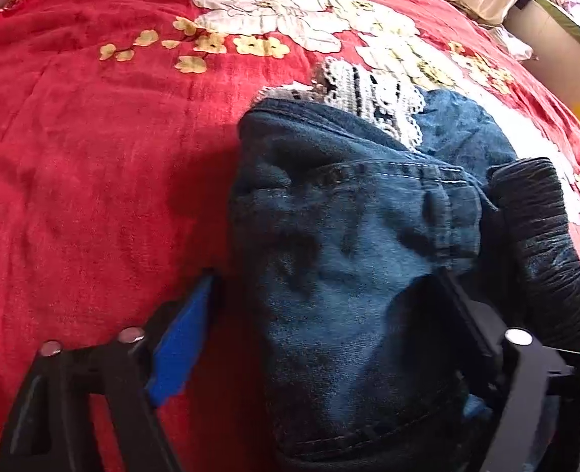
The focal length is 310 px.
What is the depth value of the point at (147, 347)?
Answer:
Maybe 3.0 inches.
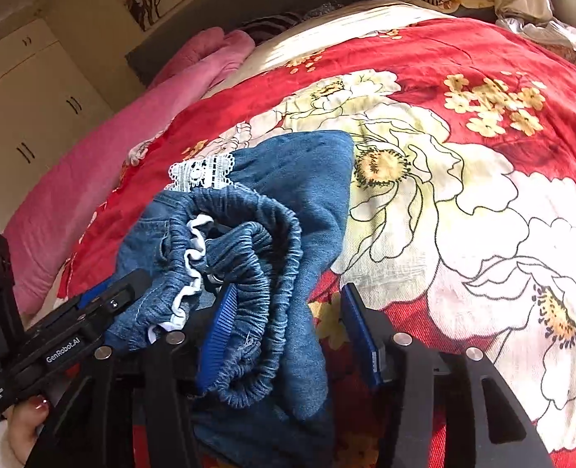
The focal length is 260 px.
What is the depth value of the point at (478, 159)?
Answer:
Maybe 4.8 inches.
